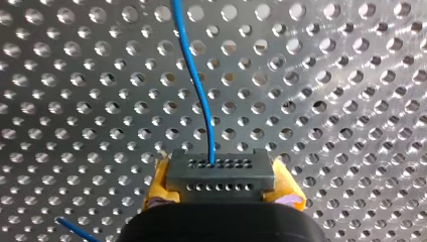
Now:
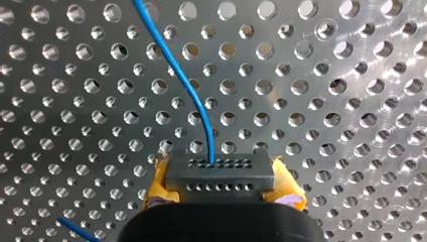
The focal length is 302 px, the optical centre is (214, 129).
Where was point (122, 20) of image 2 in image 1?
[138, 20]
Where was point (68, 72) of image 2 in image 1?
[88, 66]
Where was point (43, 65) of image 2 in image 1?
[64, 60]
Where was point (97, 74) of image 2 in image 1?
[113, 68]
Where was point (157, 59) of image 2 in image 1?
[167, 55]
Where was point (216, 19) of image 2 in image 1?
[219, 20]
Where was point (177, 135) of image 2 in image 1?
[183, 123]
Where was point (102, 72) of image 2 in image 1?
[118, 66]
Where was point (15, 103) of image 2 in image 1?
[36, 95]
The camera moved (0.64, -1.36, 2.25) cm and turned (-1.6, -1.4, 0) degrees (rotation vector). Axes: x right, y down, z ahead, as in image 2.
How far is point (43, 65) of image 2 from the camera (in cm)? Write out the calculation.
Same point in image 1: (64, 60)
Lens distortion: small
Without the rotation = (64, 60) rotated by (1.6, 1.4, 0) degrees = (72, 52)
Parallax in x = 72 - 43 = 29 px
Pixels from centre = 72 - 214 = -142 px
Depth = (focal length × move right - pixels from centre × move ahead) / parallax = (302 × 0.64 - (-142) × 2.25) / 29 = (193.28 - (-319.5)) / 29 = 512.78 / 29 = 17.7 cm
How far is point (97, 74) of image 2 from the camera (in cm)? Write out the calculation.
Same point in image 1: (113, 68)
Lens distortion: small
Without the rotation = (113, 68) rotated by (1.6, 1.4, 0) degrees = (121, 60)
Parallax in x = 121 - 97 = 24 px
Pixels from centre = 121 - 214 = -93 px
Depth = (focal length × move right - pixels from centre × move ahead) / parallax = (302 × 0.64 - (-93) × 2.25) / 24 = (193.28 - (-209.25)) / 24 = 402.53 / 24 = 16.8 cm
